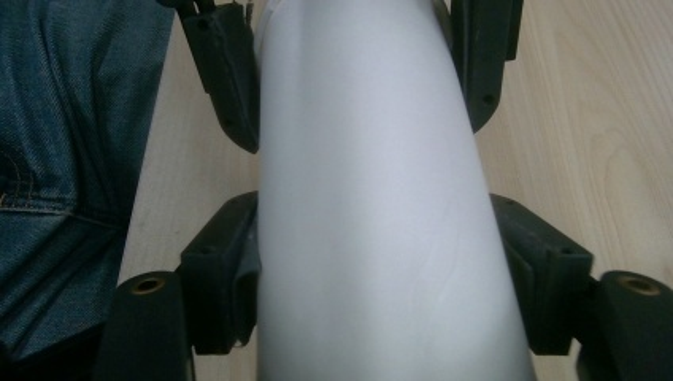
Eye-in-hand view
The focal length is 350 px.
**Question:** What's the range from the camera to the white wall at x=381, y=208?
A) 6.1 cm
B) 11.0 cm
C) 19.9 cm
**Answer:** A) 6.1 cm

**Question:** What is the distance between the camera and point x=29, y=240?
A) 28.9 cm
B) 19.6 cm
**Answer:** B) 19.6 cm

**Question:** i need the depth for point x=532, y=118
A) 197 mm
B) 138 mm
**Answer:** A) 197 mm

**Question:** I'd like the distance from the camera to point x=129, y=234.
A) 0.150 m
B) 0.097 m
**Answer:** A) 0.150 m

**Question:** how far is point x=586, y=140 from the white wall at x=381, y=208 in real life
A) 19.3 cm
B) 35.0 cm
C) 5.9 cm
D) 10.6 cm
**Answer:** A) 19.3 cm

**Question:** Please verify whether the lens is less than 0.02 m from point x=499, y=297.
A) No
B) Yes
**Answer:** A) No

